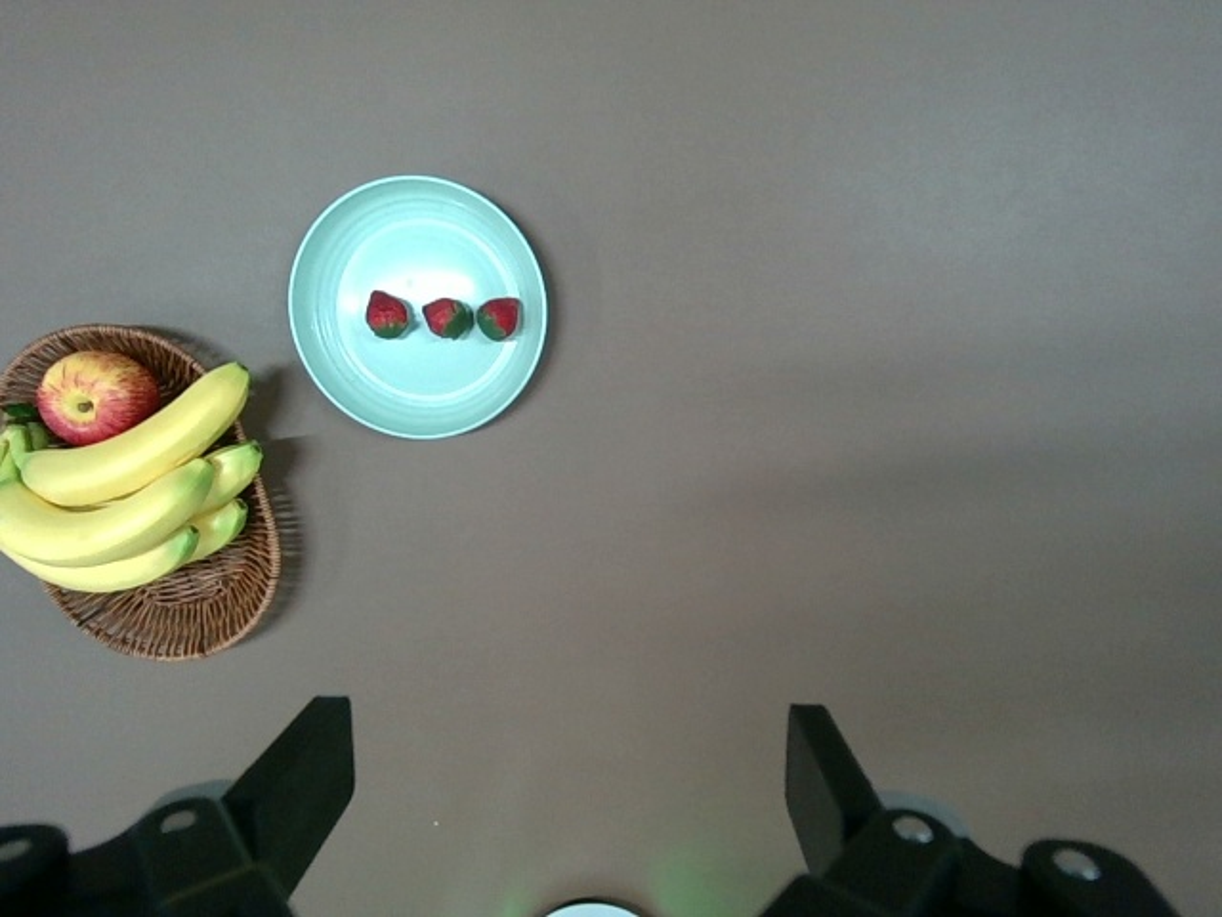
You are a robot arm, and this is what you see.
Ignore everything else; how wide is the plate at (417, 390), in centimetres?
20 cm
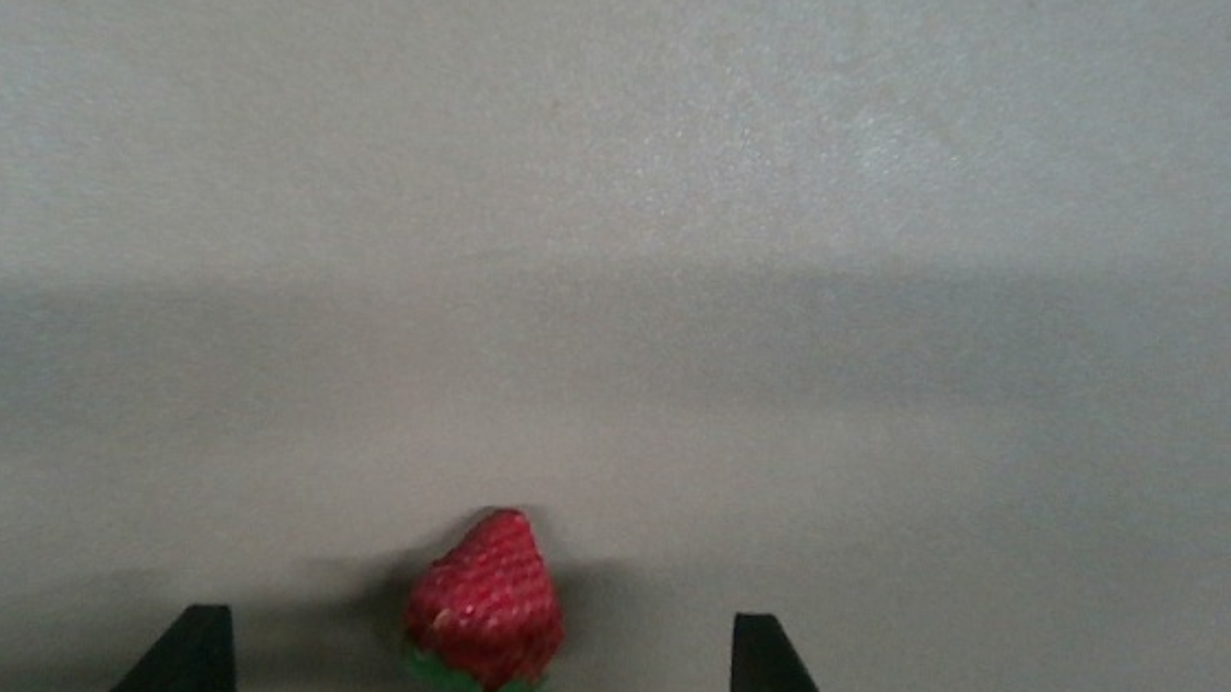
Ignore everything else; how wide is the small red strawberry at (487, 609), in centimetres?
3 cm
